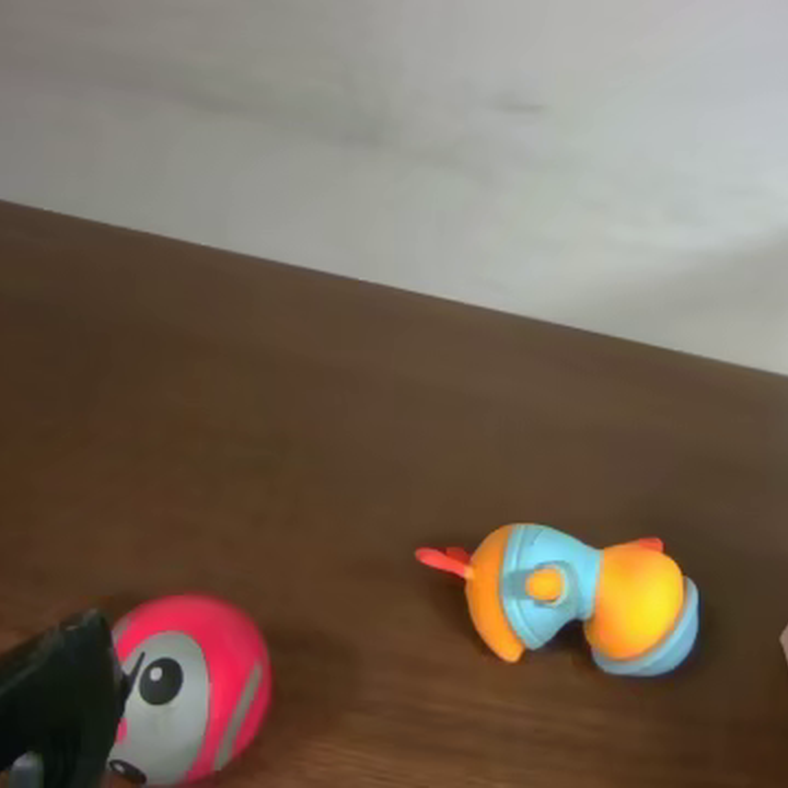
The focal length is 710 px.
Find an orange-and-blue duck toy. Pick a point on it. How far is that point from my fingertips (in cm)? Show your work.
Where the fingertips would meet: pixel (458, 646), depth ≈ 9.5 cm
Orange-and-blue duck toy: pixel (543, 581), depth ≈ 28.2 cm
Ahead = object depth − fingertip depth = 28.2 − 9.5 = 18.7 cm
Right of the fingertips ≈ 3.2 cm
Down from the fingertips ≈ 4.0 cm
Distance = √(ahead² + right² + down²) = √(18.7² + 3.2² + 4.0²) = 19.4 cm
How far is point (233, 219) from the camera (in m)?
0.617
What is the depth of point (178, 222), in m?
0.624
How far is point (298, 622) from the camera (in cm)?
30.3
